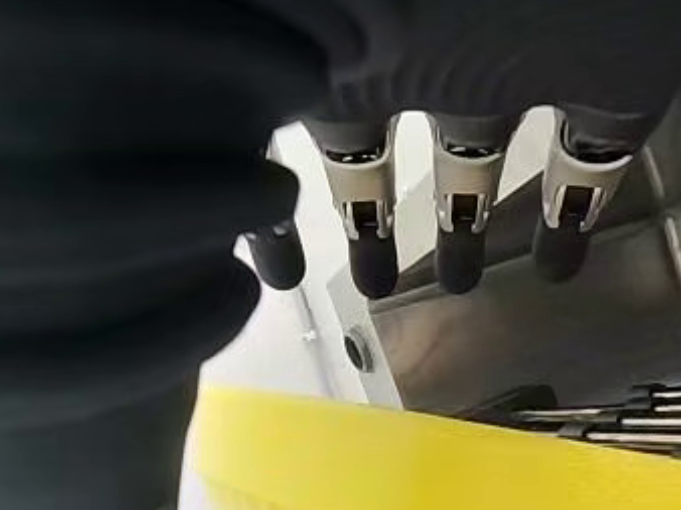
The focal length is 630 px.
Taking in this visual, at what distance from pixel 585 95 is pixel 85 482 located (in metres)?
0.08

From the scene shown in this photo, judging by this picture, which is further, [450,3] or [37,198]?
[450,3]

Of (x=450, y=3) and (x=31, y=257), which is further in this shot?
(x=450, y=3)

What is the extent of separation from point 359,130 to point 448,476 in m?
0.07

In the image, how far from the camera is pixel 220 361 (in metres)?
0.46

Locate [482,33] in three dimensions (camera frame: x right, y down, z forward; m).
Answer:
(0.016, -0.024, 0.076)

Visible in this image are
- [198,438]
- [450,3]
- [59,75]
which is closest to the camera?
[59,75]

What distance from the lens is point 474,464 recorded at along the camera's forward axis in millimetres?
111

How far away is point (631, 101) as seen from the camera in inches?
3.60

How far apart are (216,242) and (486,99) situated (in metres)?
0.04

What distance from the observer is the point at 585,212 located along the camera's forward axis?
0.494 feet

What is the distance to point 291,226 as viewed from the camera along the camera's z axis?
0.17 meters

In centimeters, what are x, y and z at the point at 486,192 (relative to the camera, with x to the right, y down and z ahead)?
(3.7, -1.6, 16.5)

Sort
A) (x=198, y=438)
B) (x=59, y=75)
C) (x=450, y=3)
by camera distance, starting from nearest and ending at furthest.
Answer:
1. (x=59, y=75)
2. (x=450, y=3)
3. (x=198, y=438)

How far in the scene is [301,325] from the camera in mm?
474

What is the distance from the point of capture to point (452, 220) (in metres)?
0.17

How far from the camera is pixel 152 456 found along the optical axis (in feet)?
0.21

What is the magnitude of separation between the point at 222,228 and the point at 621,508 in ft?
0.28

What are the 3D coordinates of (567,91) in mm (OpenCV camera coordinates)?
(31, -22, 89)

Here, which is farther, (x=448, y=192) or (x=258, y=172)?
(x=448, y=192)

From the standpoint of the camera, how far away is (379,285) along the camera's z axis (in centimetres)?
19.4

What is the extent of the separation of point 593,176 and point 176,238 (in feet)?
0.35

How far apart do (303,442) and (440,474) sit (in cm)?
3.8
